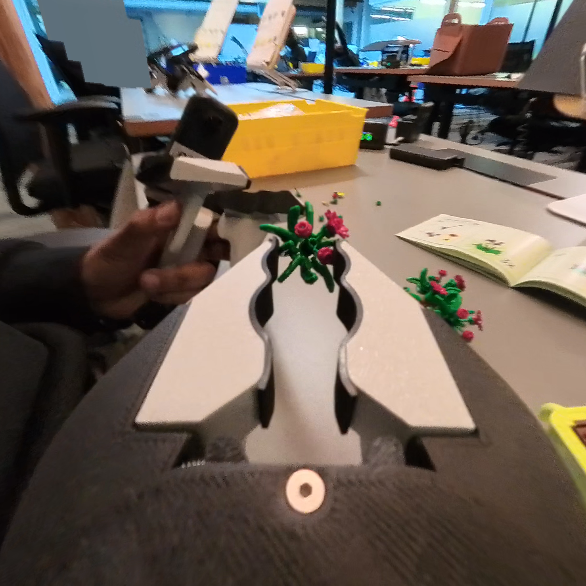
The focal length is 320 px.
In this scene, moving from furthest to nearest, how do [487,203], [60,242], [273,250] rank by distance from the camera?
1. [487,203]
2. [60,242]
3. [273,250]

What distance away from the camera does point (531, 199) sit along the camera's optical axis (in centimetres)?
46.8

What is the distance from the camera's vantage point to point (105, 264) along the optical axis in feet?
0.784

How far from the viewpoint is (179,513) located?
0.051 meters

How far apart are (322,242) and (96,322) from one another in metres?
0.219

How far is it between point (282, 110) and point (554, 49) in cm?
45.7

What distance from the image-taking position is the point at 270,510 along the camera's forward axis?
51mm

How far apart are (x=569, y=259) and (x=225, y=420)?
36.4 centimetres

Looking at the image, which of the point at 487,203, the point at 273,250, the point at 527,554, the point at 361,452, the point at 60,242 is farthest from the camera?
the point at 487,203

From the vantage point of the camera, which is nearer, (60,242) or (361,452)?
(361,452)

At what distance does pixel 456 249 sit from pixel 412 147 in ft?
1.441

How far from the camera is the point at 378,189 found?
20.21 inches

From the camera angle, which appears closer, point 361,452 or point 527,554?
point 527,554

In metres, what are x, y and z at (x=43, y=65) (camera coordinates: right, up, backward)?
(-2.308, 2.135, -2.925)

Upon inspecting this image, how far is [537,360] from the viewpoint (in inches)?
8.92

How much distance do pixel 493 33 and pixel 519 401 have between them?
2708 mm

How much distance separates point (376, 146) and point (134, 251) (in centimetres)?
66.2

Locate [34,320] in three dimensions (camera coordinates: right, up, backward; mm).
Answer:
(-203, -20, -264)

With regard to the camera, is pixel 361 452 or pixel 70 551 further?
pixel 361 452

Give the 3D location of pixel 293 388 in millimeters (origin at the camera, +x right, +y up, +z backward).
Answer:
(1, -61, -217)

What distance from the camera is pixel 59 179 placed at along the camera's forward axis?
943mm

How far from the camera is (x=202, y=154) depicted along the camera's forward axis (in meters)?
0.288

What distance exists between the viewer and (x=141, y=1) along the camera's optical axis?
475.9 centimetres
